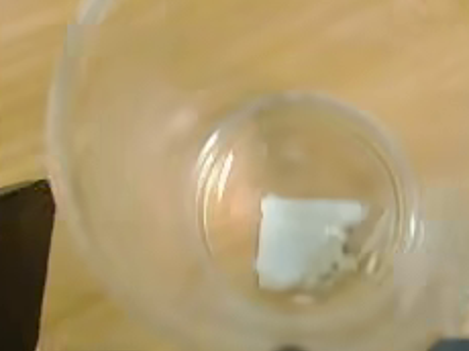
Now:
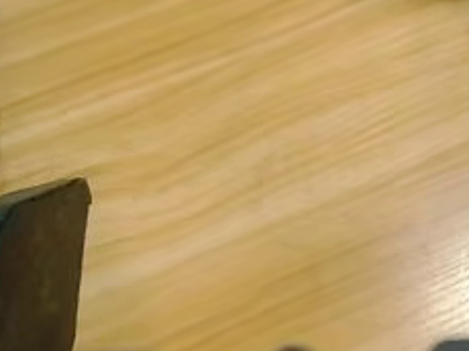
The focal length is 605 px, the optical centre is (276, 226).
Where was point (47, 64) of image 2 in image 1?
out of view
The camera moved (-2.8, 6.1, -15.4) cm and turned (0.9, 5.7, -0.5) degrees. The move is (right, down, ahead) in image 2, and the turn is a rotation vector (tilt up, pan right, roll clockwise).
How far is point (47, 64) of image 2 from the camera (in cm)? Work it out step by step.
In image 1: out of view, so can't triangulate
Depth by eye: about 31.3 cm
